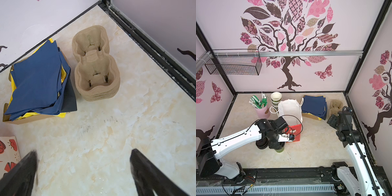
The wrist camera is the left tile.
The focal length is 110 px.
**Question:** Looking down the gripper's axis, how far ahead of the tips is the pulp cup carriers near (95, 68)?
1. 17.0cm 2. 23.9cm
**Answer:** 2.

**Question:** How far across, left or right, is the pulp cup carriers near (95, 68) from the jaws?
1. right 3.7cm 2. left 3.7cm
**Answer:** 1.

